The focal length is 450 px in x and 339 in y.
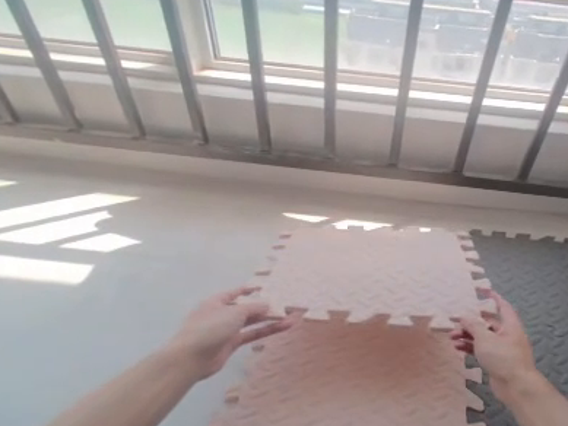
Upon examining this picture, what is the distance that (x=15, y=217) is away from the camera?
96.4 centimetres

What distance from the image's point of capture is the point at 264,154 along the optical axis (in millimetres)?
935

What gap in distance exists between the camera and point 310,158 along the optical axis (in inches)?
35.30

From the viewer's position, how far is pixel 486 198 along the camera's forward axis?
0.912 metres

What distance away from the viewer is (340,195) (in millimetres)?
966

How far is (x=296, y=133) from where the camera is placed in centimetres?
86.6

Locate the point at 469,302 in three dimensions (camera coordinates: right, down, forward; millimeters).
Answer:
(222, 142, 500)

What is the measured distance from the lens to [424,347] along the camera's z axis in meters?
0.574

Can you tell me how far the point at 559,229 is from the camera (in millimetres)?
786

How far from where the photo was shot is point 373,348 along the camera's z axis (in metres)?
0.585

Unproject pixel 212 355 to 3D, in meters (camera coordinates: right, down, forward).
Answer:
(-0.058, 0.167, 0.417)
